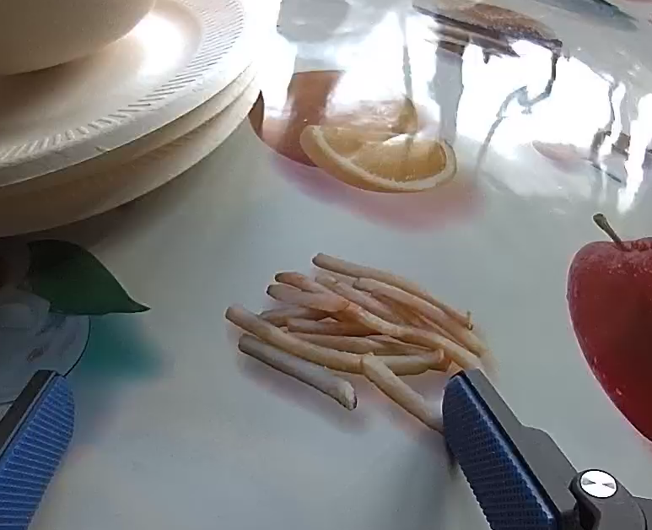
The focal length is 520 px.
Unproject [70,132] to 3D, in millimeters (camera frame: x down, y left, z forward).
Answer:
(-37, 71, 128)

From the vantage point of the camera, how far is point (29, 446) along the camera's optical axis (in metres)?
0.083

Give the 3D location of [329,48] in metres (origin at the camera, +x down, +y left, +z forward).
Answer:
(-0.098, -0.003, 0.223)

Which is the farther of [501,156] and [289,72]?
[289,72]

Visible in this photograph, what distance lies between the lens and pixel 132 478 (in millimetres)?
104

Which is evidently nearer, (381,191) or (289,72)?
(381,191)

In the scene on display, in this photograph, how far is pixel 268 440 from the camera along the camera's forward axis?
0.115 m

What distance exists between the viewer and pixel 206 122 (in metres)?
0.150

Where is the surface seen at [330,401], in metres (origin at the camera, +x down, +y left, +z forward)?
(0.033, -0.001, 0.122)

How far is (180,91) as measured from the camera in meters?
0.140

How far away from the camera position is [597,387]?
0.130 m

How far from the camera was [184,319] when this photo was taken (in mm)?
132

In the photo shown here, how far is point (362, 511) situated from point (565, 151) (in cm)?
16.0

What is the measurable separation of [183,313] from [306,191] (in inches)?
2.27

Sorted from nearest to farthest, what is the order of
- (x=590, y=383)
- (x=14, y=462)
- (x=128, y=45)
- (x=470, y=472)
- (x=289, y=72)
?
(x=14, y=462)
(x=470, y=472)
(x=590, y=383)
(x=128, y=45)
(x=289, y=72)

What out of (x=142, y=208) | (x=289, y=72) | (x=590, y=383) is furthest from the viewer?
(x=289, y=72)

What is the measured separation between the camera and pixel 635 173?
192 mm

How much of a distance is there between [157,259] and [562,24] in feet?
0.934

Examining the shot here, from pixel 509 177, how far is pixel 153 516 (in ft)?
0.512

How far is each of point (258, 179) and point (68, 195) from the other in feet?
0.202

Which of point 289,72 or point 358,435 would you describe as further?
point 289,72

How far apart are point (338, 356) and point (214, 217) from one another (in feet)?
0.190

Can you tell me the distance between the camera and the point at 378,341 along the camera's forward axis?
13.4 cm
